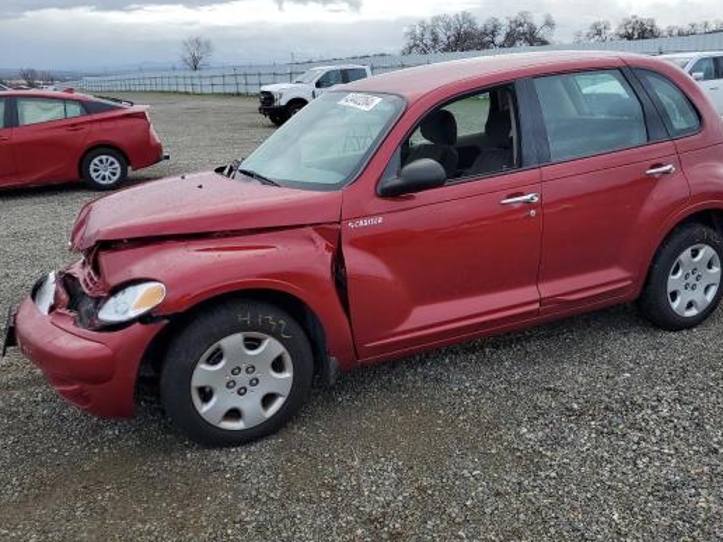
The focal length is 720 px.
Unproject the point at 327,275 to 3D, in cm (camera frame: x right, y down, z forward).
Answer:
(-16, 2, 347)

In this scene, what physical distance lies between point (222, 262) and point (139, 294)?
381 mm

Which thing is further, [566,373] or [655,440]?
[566,373]

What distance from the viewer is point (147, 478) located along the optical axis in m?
3.30

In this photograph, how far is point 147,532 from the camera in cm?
291

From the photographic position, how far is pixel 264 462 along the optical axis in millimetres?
3350

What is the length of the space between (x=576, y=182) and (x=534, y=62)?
0.77 meters

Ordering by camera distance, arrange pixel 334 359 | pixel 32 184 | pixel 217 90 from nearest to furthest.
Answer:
pixel 334 359 < pixel 32 184 < pixel 217 90

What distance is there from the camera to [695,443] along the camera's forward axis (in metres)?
3.31

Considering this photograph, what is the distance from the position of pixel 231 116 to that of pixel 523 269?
2493 cm

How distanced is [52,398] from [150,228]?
1.37m

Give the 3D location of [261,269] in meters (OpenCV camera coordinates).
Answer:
(-0.46, -0.01, 3.32)

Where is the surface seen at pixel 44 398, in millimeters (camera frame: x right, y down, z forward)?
(-1760, 707, 4082)

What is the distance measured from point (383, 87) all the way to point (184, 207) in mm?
1436

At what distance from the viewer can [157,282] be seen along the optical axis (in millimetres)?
3205

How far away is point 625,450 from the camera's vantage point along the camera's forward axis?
3281mm

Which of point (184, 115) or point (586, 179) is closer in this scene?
point (586, 179)

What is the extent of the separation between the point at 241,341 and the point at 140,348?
17.2 inches

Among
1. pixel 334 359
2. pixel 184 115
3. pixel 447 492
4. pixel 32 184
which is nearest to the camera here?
pixel 447 492

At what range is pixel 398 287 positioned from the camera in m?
3.66

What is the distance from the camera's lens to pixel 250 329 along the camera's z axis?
3.33m

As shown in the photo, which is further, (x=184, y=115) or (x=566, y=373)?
(x=184, y=115)

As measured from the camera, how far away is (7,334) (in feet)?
12.4
